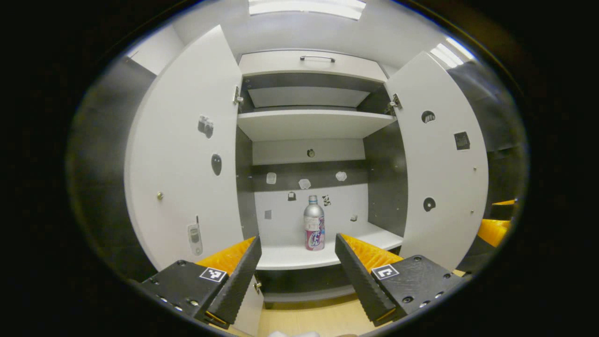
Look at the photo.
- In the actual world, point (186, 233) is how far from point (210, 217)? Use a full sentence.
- A straight line from point (186, 233) to point (210, 217) would be 6.5 cm long.
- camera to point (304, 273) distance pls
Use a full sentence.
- Relative to the camera, point (304, 273) sits at a depth of 46.4 cm.
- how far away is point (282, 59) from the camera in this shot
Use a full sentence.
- Along the camera's viewing axis, point (282, 59) is 33.2 cm out.
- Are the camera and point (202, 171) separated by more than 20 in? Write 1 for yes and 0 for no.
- 0
